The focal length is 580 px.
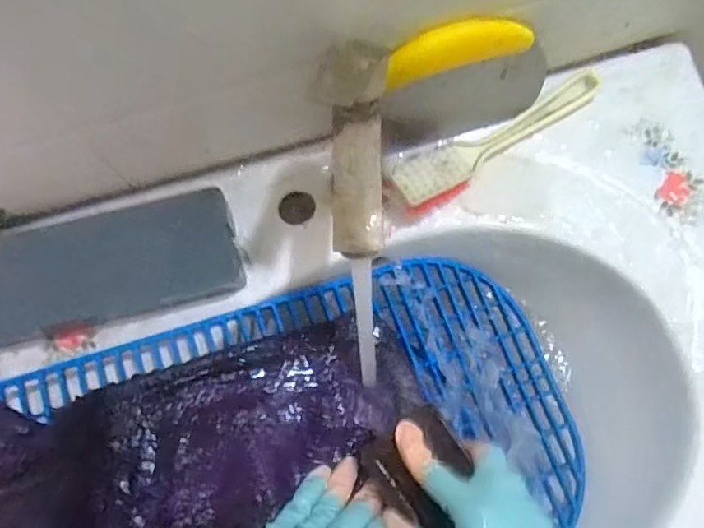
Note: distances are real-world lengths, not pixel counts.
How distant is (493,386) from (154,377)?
26.7 centimetres

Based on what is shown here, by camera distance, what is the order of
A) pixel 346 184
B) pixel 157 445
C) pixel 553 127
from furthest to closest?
pixel 553 127 → pixel 157 445 → pixel 346 184

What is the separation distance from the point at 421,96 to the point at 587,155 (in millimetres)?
156

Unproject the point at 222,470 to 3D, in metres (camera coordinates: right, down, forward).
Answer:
(-0.090, 0.143, 0.398)

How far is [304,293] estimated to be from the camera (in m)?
0.47

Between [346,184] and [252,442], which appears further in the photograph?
[252,442]

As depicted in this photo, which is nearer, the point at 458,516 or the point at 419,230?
the point at 458,516

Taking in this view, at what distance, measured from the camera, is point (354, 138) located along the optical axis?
0.36 m

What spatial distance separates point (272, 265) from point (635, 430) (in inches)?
12.40

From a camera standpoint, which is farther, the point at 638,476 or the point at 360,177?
the point at 638,476

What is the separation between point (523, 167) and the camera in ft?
1.58

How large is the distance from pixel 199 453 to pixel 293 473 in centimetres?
6.7

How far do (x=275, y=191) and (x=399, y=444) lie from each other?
0.23m

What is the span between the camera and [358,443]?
41.6cm

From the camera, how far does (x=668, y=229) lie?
1.517 ft

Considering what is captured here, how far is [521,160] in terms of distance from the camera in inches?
18.98

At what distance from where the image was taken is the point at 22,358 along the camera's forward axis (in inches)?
17.59

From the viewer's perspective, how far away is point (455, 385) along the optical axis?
466 millimetres

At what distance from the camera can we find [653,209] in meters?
0.47

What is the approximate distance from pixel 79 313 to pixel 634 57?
19.89 inches

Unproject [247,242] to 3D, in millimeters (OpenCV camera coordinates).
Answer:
(-85, -18, 469)

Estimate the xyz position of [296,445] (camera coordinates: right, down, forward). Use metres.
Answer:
(-0.040, 0.130, 0.411)

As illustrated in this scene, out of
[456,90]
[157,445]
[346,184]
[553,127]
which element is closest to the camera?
[346,184]
